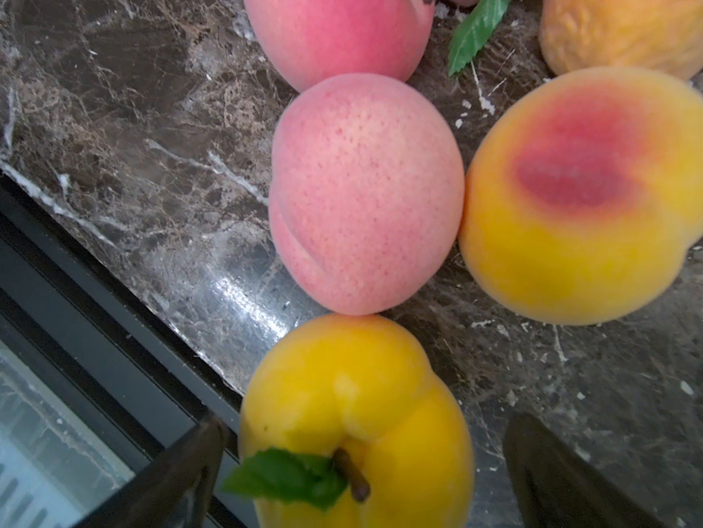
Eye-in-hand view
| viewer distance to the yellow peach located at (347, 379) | 8.7 cm |
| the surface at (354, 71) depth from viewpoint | 11.1 cm |
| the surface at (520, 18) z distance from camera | 15.5 cm |
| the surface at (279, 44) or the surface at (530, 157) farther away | the surface at (279, 44) |
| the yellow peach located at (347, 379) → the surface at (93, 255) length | 17.2 cm |
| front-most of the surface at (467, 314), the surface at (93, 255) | the surface at (467, 314) |
